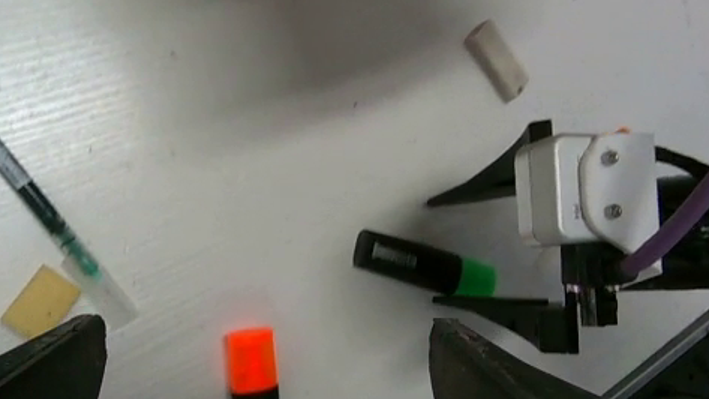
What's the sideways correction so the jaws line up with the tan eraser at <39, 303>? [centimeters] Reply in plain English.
The side offset from the fingertips to the tan eraser at <39, 303> works out to 11.1 centimeters to the left.

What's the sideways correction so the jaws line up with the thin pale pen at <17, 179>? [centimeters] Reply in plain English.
The side offset from the fingertips to the thin pale pen at <17, 179> works out to 12.2 centimeters to the left.

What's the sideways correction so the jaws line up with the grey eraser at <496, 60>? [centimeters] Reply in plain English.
The side offset from the fingertips to the grey eraser at <496, 60> works out to 14.8 centimeters to the right.

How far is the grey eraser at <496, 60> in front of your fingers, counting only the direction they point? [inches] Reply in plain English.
Moving straight along its axis, the tool tip reaches the level of the grey eraser at <496, 60> after 11.1 inches.

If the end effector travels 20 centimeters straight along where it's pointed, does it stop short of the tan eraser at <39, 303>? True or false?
False

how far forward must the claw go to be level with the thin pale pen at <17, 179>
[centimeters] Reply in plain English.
Projected onto the approach axis, the distance from the fingertips to the thin pale pen at <17, 179> comes to 12.4 centimeters.

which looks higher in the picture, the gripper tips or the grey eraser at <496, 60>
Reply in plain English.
In the picture, the grey eraser at <496, 60> appears higher than the gripper tips.

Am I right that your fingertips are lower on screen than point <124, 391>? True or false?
False.

